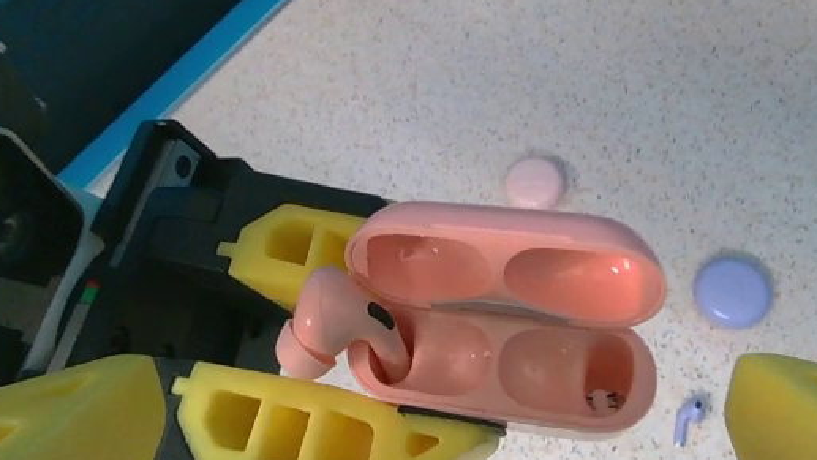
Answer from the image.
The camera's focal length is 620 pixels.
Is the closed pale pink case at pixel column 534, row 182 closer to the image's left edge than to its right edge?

no

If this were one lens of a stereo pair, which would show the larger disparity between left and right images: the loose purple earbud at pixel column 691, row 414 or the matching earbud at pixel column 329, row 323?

the matching earbud

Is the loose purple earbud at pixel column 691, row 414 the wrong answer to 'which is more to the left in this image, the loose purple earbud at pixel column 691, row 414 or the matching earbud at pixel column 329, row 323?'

yes

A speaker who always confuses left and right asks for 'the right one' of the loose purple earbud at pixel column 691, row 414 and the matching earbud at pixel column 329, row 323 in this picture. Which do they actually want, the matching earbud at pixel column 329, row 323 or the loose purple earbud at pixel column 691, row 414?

the matching earbud

